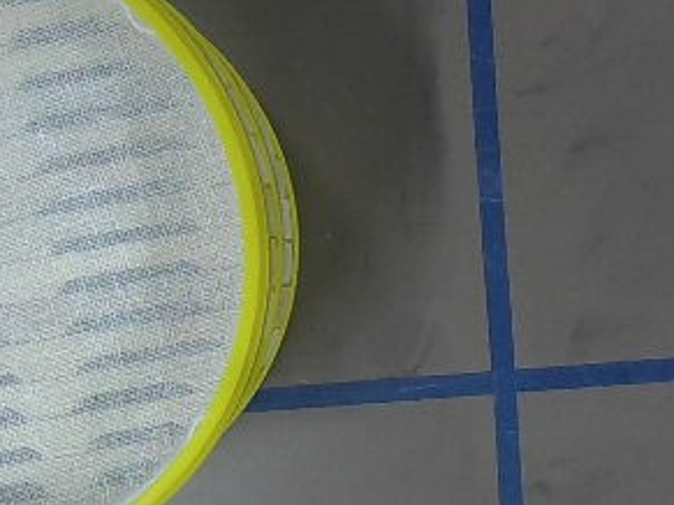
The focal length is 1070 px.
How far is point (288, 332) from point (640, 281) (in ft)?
0.49

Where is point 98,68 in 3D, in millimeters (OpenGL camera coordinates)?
(-78, 60, -362)

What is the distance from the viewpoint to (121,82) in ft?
1.19

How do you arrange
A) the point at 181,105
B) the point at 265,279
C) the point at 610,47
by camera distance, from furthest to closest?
the point at 610,47
the point at 181,105
the point at 265,279

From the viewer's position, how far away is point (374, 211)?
0.45 metres

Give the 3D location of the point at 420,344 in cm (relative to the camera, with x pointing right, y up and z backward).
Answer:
(3.5, -3.9, -45.0)

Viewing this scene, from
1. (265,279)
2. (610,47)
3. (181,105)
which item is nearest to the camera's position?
(265,279)

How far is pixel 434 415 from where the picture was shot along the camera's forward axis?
0.45 meters

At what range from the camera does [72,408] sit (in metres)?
0.37

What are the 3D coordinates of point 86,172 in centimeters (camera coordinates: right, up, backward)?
(-8.4, 2.6, -36.6)

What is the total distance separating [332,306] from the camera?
1.482 ft

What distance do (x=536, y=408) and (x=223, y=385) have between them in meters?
0.17

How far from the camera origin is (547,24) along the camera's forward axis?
17.43 inches

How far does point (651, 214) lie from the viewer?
1.452 feet

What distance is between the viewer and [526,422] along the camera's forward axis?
0.45 m

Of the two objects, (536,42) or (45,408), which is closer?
(45,408)

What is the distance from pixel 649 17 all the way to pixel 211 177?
19.9cm

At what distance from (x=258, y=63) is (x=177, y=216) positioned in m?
0.11

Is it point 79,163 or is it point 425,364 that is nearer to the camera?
point 79,163

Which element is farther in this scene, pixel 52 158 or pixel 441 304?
pixel 441 304

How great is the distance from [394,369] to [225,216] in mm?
126

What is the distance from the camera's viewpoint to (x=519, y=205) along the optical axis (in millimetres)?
446
